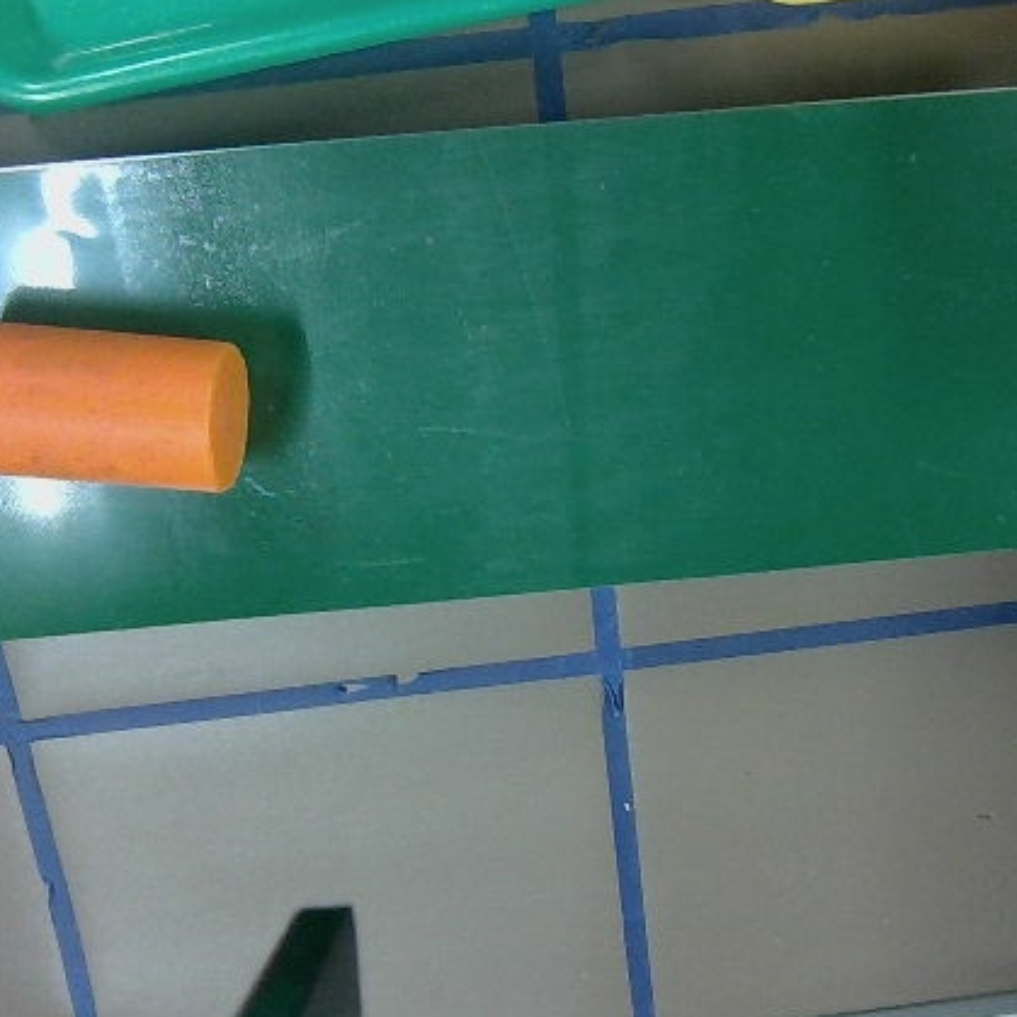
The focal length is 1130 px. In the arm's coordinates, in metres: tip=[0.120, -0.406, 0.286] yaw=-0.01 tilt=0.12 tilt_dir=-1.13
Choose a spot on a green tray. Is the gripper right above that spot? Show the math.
Green tray: at (57, 23)
Where the gripper would land: (612, 551)
Offset right in the image ≈ -0.185 m
Offset up in the image ≈ 0.178 m
Image right, in the arm's axes = (cos(yaw), sin(yaw)) = (cos(-0.01), sin(-0.01)) = (1.000, -0.010)
Image up, in the arm's axes = (-sin(yaw), cos(yaw)) = (0.010, 1.000)
Move = offset right · image right + offset up · image up = -0.185 · (1.000, -0.010) + 0.178 · (0.010, 1.000) = (-0.183, 0.180) m
Goal = tip + move = (0.120, -0.406) + (-0.183, 0.180) = (-0.063, -0.226) m
Length of the move = √((-0.183)² + 0.180²) = 0.257 m
Lined up (within 0.02 m)? 0.257 ≥ 0.02, so no
